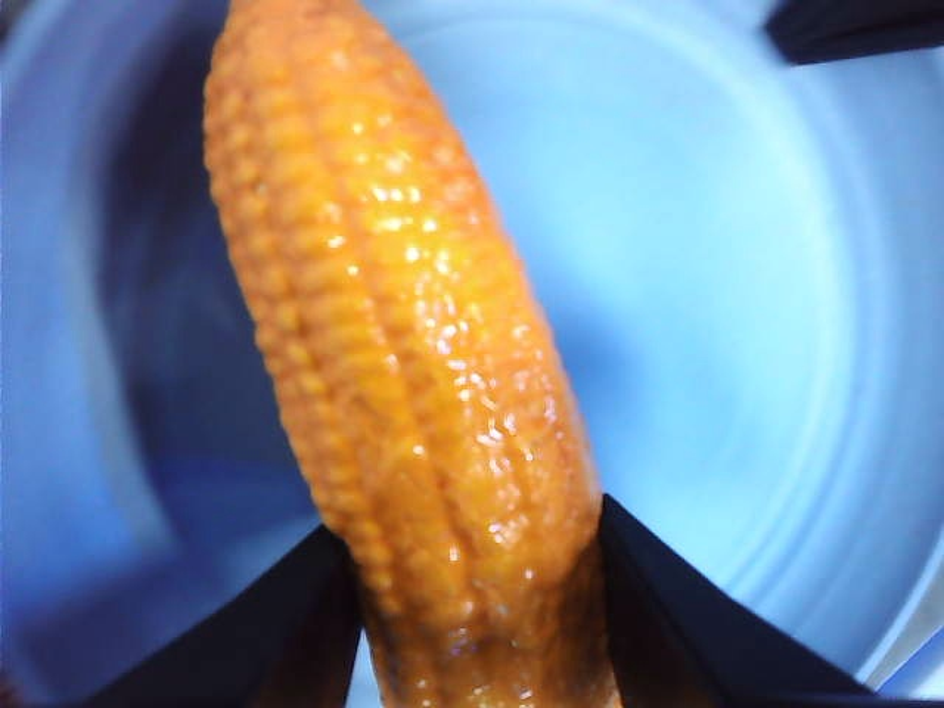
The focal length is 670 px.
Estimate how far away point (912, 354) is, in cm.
18.8
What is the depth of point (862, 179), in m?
0.174
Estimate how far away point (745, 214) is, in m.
0.169
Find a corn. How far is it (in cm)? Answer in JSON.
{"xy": [431, 419], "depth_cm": 8.5}
